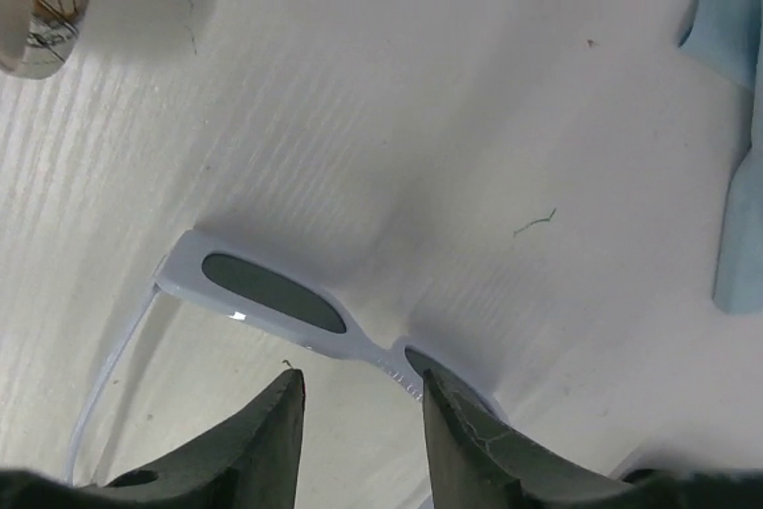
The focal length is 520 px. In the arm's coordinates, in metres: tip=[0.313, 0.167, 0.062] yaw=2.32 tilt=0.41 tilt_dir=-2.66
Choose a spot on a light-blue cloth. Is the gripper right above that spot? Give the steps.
Light-blue cloth: pixel (743, 39)
Going straight down, the gripper lands at: (357, 345)
Error right in the image ≈ 0.122 m
Error up in the image ≈ 0.087 m
Image right, in the arm's axes = (cos(yaw), sin(yaw)) = (cos(2.32), sin(2.32)) = (-0.681, 0.732)
Image up, in the arm's axes = (-sin(yaw), cos(yaw)) = (-0.732, -0.681)
Move = error right × image right + error up × image up = 0.122 × (-0.681, 0.732) + 0.087 × (-0.732, -0.681) = (-0.147, 0.030) m
Goal = tip + move = (0.313, 0.167) + (-0.147, 0.030) = (0.166, 0.197) m
Distance to move = √((-0.147)² + 0.030²) = 0.150 m
Lined up (within 0.02 m)? 0.150 ≥ 0.02, so no
